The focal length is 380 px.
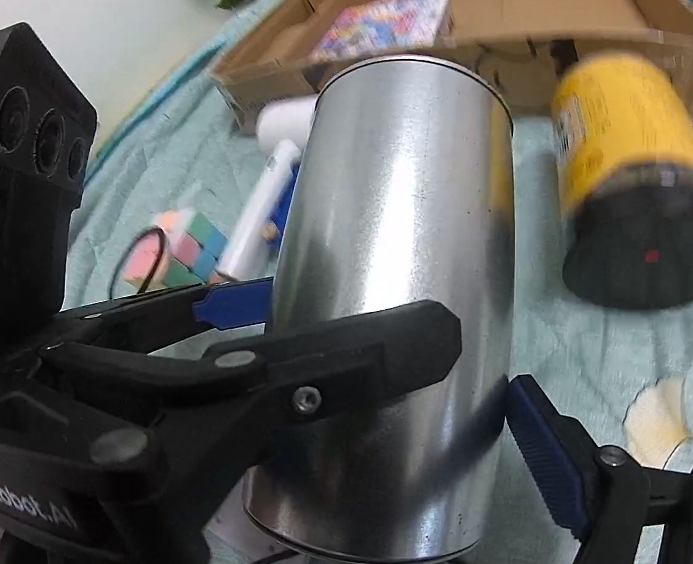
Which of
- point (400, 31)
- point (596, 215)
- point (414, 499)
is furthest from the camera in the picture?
point (400, 31)

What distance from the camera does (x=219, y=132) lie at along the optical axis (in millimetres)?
373

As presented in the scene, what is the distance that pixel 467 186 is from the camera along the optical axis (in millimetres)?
107

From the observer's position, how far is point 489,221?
0.109m

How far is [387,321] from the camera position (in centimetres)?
8.2

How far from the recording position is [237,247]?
226 mm

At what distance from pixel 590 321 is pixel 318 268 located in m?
0.133

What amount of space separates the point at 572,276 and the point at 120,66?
0.959 metres

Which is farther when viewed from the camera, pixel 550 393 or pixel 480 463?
pixel 550 393

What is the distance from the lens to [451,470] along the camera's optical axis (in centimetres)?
9.2

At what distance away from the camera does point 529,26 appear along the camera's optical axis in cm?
27.6

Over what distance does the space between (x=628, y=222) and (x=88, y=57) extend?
95.4 centimetres

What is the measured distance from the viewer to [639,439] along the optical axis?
0.379ft

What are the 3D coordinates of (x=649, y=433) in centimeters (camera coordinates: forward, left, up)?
(11.5, -12.9, -6.8)

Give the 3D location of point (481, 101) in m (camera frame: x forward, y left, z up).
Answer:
(0.114, -0.046, 0.062)

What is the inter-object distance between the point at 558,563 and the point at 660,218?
143mm

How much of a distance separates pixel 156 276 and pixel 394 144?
16.9cm

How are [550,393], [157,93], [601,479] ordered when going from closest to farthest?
1. [601,479]
2. [550,393]
3. [157,93]

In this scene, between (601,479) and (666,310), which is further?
(666,310)

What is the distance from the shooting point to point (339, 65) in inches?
8.89

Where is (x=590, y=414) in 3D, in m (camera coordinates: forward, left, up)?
(0.132, -0.104, -0.059)

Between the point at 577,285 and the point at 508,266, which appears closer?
the point at 508,266

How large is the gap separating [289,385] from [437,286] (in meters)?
0.050
